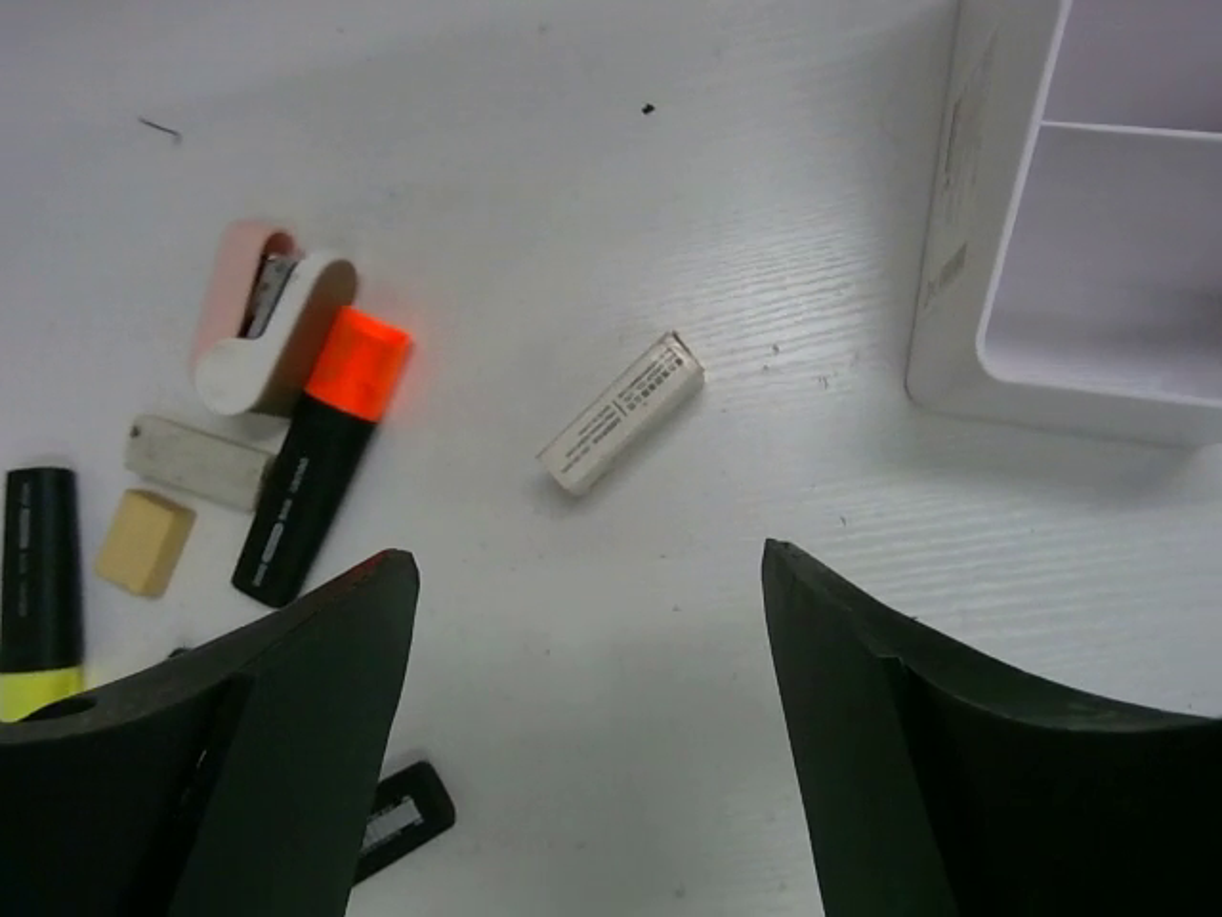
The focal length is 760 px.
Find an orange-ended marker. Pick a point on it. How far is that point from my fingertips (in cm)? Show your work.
Where the fingertips would meet: at (588, 561), depth ≈ 14.9 cm
Orange-ended marker: at (340, 405), depth ≈ 24.7 cm
Ahead = object depth − fingertip depth = 24.7 − 14.9 = 9.8 cm
Right of the fingertips ≈ -8.5 cm
Down from the fingertips ≈ -3.8 cm
Total distance = √(ahead² + right² + down²) = √(9.8² + (-8.5)² + (-3.8)²) = 13.5 cm
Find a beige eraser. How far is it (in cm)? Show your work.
Position in the image: (149, 526)
Edge pixels: (126, 588), (162, 498)
Span in pixels = √((162 − 126)² + (588 − 498)²) = 97 px
True span ≈ 3.4 cm
Distance from the camera = focal length × true span / span in pixels = 760 × 3.4 / 97 = 26.6 cm
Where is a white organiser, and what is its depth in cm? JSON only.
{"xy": [1072, 304], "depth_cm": 22.5}
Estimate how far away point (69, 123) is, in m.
0.287
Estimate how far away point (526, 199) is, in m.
0.259
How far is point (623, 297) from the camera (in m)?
0.252
